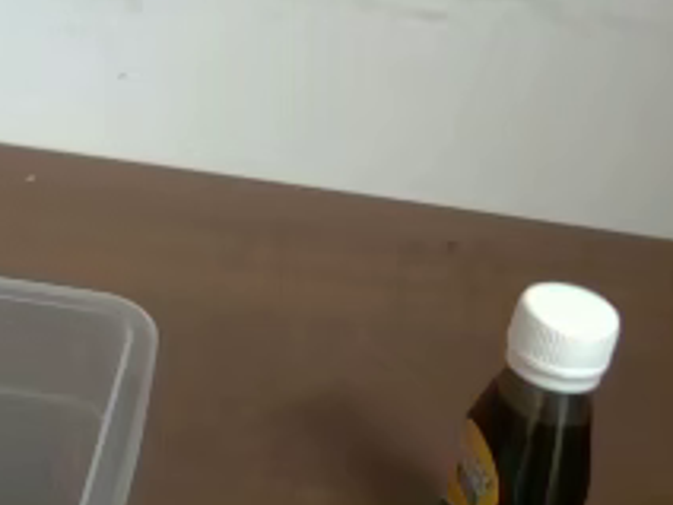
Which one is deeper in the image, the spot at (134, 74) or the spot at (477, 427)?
the spot at (134, 74)
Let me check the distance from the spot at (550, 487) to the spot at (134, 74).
0.395 m
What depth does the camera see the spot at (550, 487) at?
0.307 m
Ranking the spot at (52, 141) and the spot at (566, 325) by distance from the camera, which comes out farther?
the spot at (52, 141)
